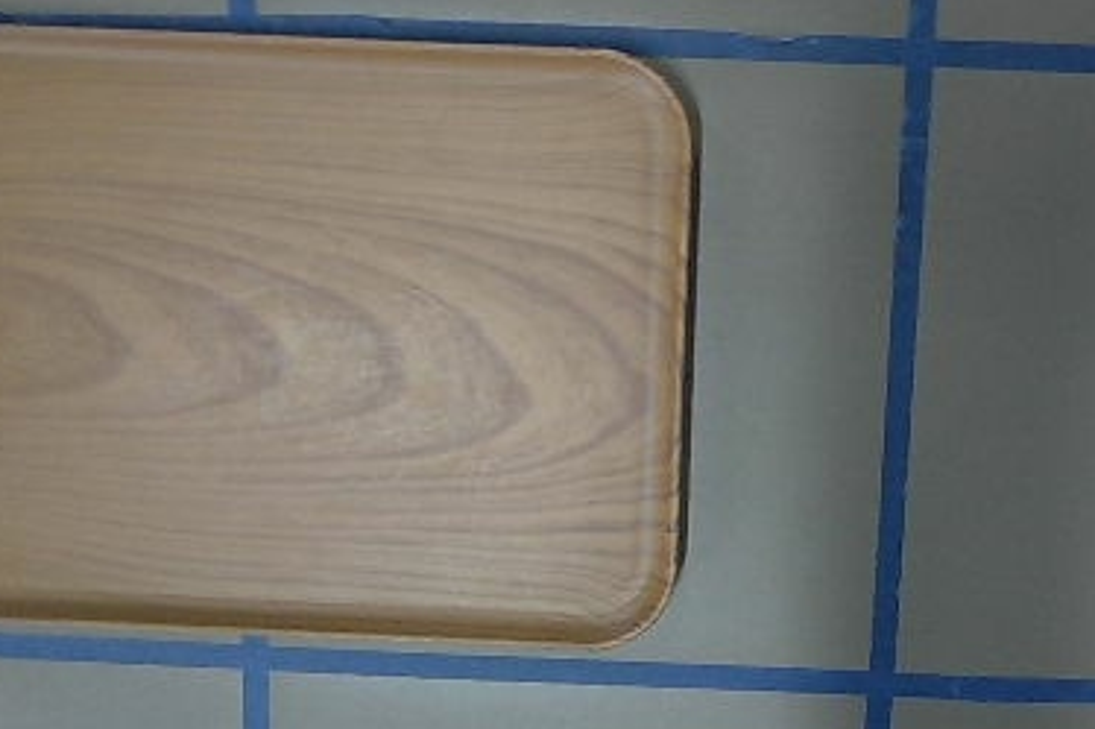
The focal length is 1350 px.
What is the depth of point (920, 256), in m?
0.498
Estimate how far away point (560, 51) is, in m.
0.484
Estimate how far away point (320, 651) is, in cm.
52.5
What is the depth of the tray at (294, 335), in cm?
51.2
